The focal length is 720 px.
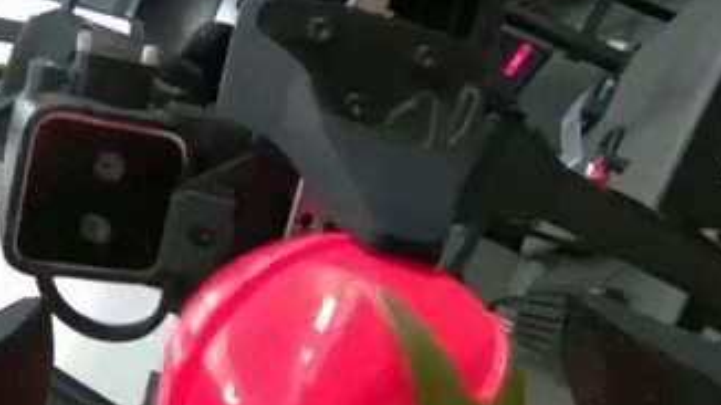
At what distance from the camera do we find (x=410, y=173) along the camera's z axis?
121mm

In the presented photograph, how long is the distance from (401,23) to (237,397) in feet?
0.356

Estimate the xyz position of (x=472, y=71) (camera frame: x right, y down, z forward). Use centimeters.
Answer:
(2.5, -3.1, 17.5)

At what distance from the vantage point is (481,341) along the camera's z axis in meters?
0.096

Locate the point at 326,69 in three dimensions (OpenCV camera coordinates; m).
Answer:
(-0.009, -0.031, 0.167)

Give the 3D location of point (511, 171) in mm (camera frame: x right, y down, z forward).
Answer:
(107, -23, 545)

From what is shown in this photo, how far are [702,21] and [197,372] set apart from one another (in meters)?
1.264

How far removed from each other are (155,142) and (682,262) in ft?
1.536

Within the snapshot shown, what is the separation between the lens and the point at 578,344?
0.107m

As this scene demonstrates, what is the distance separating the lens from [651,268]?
0.557 meters

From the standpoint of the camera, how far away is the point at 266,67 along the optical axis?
160mm

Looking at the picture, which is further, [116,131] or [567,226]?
[567,226]

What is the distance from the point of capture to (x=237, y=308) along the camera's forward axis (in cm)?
9.7

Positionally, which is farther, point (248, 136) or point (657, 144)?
point (657, 144)

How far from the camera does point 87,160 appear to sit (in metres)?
0.172

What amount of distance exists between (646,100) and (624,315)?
1237 millimetres

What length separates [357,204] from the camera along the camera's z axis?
0.113 m

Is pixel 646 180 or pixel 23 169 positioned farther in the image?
pixel 646 180

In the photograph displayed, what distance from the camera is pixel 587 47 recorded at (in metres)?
1.394

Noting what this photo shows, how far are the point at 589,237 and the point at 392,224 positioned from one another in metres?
0.478

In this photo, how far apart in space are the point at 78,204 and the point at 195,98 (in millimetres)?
48

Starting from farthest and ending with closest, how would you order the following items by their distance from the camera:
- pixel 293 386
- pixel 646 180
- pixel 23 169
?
pixel 646 180, pixel 23 169, pixel 293 386

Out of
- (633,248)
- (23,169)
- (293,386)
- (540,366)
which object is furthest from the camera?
(540,366)
